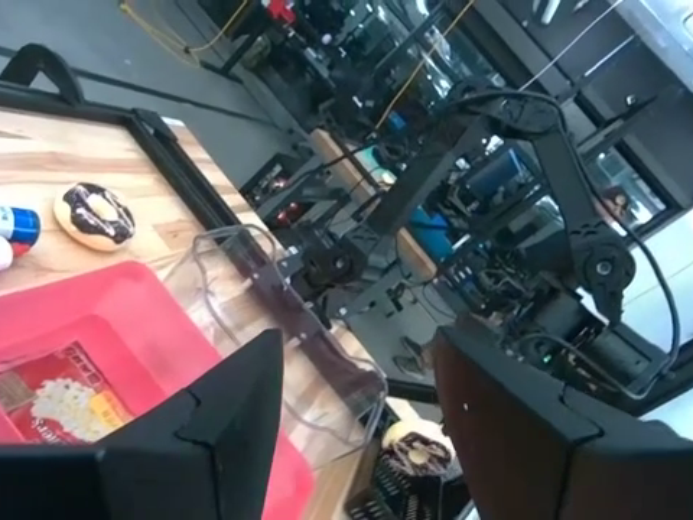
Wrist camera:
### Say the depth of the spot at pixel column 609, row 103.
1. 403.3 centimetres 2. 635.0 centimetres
1. 403.3 centimetres

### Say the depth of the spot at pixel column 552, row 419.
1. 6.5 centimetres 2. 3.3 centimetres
1. 6.5 centimetres

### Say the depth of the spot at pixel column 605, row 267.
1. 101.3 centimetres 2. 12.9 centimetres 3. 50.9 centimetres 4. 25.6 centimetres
3. 50.9 centimetres

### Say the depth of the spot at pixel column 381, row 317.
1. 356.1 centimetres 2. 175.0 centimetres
1. 356.1 centimetres

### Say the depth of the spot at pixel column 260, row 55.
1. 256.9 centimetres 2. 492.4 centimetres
2. 492.4 centimetres

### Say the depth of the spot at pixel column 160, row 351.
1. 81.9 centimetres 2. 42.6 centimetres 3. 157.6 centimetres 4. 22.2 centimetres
2. 42.6 centimetres

